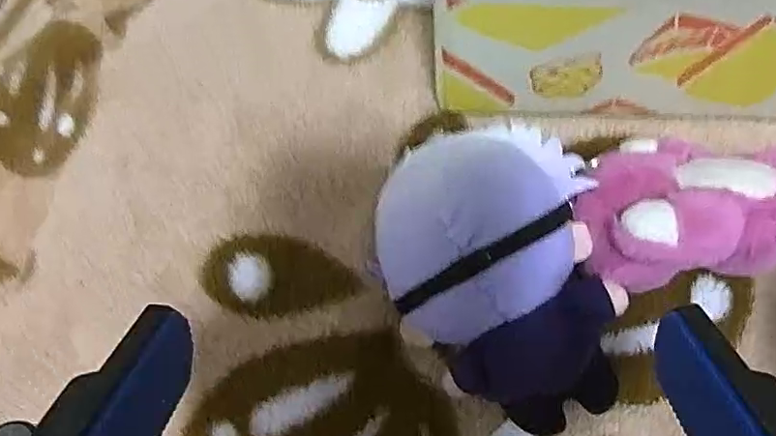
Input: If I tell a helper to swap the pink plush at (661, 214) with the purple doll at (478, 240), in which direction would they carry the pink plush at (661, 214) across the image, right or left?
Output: left
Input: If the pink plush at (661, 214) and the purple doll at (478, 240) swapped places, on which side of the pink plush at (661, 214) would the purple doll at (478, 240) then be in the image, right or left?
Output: right
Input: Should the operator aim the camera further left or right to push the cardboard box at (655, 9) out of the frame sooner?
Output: left
